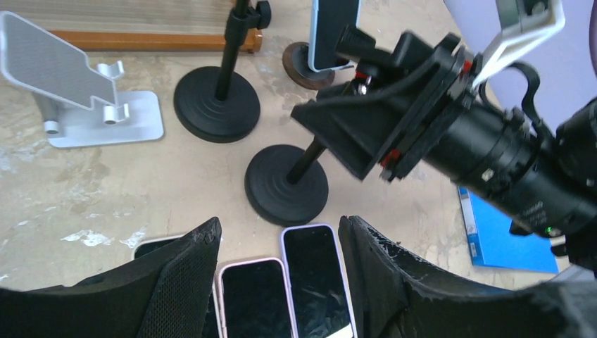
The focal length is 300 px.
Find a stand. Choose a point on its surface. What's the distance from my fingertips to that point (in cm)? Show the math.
Where the fingertips would meet: at (287, 223), depth ≈ 14.8 cm
Stand: at (286, 189), depth ≈ 38.5 cm
Forward = object depth - fingertip depth = 38.5 - 14.8 = 23.7 cm
Right of the fingertips ≈ -1.3 cm
Down from the fingertips ≈ -0.2 cm
Straight-line distance = sqrt(forward^2 + right^2 + down^2) = sqrt(23.7^2 + (-1.3)^2 + (-0.2)^2) = 23.7 cm
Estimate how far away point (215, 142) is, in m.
0.388
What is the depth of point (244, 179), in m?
0.383
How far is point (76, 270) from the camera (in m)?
0.284
